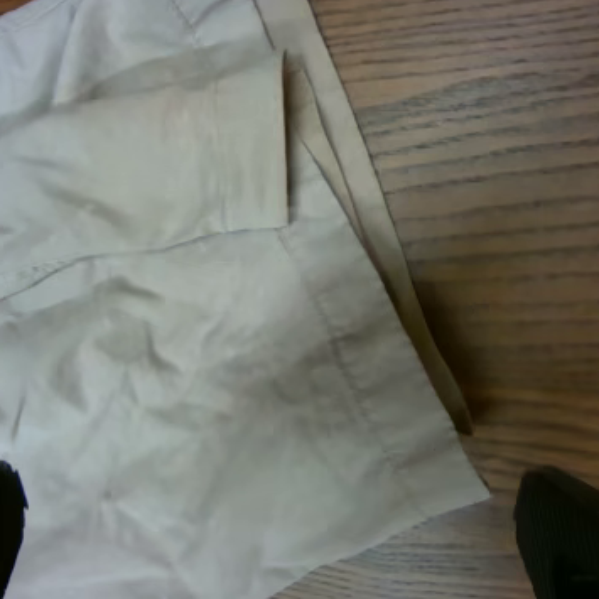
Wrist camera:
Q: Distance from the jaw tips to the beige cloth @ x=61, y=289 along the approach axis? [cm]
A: 16.6
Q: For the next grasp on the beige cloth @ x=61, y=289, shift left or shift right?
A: left
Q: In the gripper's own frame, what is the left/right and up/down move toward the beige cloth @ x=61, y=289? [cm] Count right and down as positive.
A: [-10.0, 3.6]
